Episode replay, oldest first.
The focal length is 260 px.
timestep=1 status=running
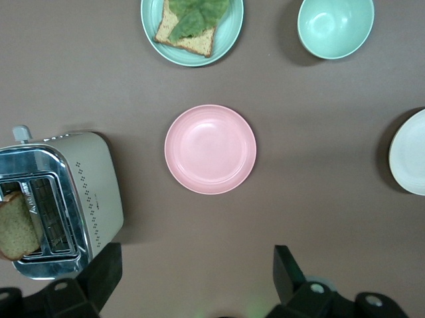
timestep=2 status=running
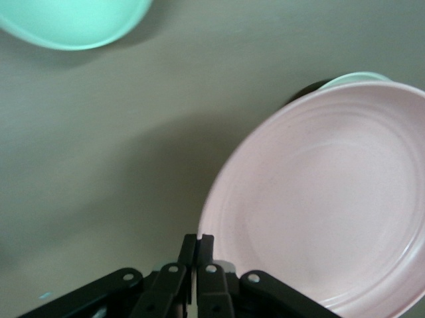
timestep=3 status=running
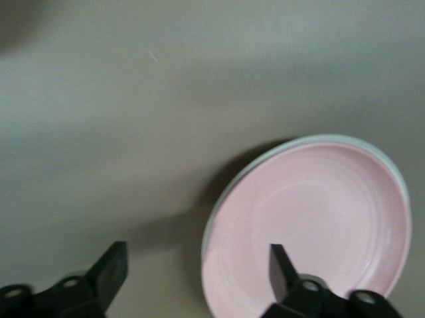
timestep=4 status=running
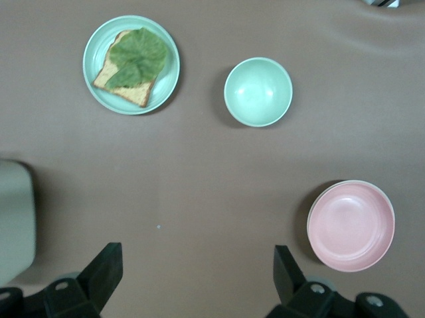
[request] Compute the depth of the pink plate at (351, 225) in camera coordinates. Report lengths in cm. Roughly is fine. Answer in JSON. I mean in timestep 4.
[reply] {"result_cm": 57}
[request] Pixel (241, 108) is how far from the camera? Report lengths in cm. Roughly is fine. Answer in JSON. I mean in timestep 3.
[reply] {"result_cm": 20}
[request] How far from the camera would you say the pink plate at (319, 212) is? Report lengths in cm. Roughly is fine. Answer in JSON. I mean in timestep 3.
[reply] {"result_cm": 22}
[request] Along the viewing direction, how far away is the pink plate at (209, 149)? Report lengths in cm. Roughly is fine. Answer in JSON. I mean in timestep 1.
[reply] {"result_cm": 58}
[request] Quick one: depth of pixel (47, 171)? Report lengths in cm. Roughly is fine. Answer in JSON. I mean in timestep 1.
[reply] {"result_cm": 42}
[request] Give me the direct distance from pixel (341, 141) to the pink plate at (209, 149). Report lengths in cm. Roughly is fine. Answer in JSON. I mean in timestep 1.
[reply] {"result_cm": 29}
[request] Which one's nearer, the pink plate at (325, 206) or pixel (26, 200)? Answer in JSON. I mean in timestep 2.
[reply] {"result": "pink plate at (325, 206)"}
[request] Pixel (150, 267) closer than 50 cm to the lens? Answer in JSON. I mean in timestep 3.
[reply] {"result": true}
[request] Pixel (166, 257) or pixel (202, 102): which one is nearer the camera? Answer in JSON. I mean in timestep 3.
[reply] {"result": "pixel (202, 102)"}
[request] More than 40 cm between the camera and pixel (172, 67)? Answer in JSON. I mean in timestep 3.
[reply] {"result": false}
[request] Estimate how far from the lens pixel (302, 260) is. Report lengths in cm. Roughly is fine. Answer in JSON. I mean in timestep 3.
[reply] {"result_cm": 23}
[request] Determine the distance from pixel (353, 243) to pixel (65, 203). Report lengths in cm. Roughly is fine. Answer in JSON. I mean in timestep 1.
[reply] {"result_cm": 63}
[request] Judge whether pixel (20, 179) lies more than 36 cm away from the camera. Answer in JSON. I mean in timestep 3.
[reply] {"result": false}
